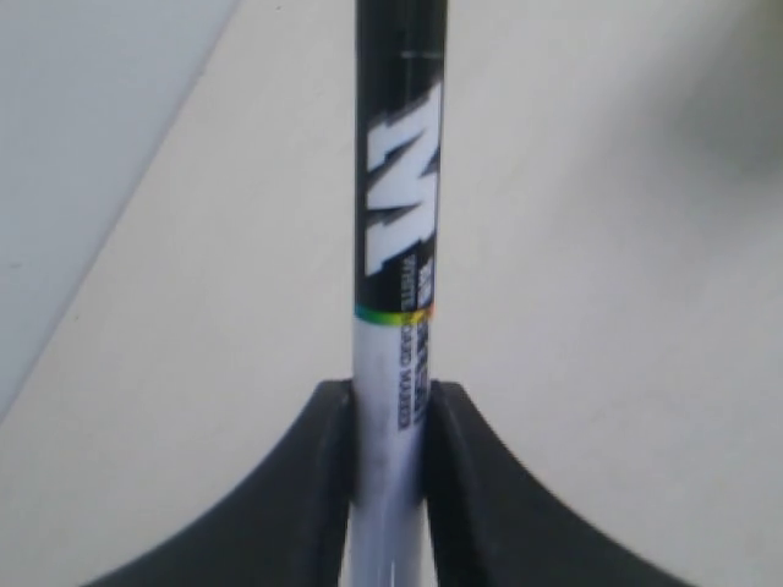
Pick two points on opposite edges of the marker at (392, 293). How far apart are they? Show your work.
Physical span ≈ 1.3 cm
Opposite edges: (355, 293), (433, 293)
Apparent span = 433 − 355 = 78 px
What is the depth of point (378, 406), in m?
0.10
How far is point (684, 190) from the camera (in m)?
0.22
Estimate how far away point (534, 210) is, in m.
0.24
